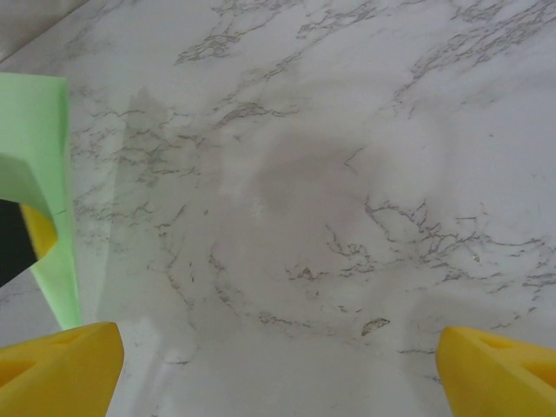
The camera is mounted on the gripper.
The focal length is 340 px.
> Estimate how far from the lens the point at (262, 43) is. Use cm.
24.9 centimeters
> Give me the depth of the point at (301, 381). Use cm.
16.9 centimeters
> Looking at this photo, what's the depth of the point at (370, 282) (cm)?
16.7 centimeters
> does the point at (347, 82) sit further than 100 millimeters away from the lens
yes
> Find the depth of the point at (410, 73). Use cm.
18.8 centimeters
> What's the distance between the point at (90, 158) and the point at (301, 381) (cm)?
26.9 centimeters
